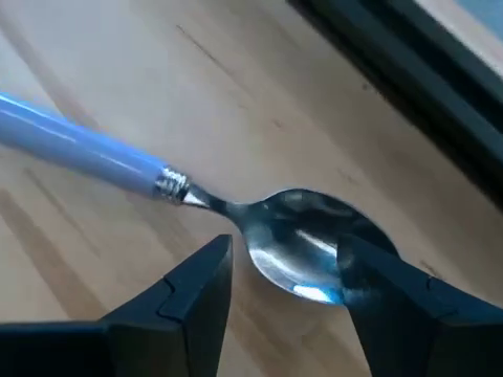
[request] You're looking through the wrist camera. How would you move to aim straight at the pale blue handle at pixel [63, 141], in mm? Roughly is fine. Don't use digits.
[reply] left by seventy-nine millimetres, up by thirty millimetres
[request] find the forward offset of the pale blue handle at pixel [63, 141] from the fingertips along the gripper's axis
Give it in mm. Roughly is fine. Don't use digits.
[reply] twenty-two millimetres
[request] how far forward must the claw go to be level with the black frame rail at pixel [461, 115]
Give it in mm. Roughly is fine. Don't use digits.
[reply] seven millimetres
[request] How far laterally do the gripper fingers have to travel to be aligned with the black frame rail at pixel [461, 115], in mm? Roughly is fine. Don't use digits.
[reply] right by fifty millimetres
[request] Based on the wrist camera image, which vertical direction must the end effector shift to point directly at the black frame rail at pixel [461, 115]?
[reply] up
[request] In the gripper's own coordinates, how far up or down is the metal bowl at pixel [299, 243] from its approach axis, in mm? Roughly is fine. Don't use digits.
[reply] up by two millimetres
